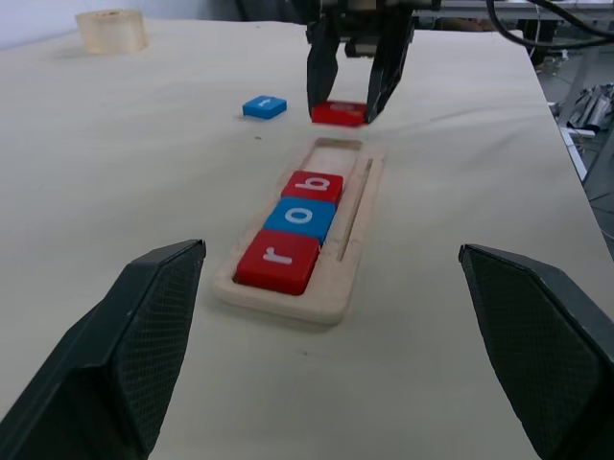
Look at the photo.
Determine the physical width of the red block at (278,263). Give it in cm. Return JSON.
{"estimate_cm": 3.3}
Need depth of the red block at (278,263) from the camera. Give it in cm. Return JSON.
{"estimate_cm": 17.6}
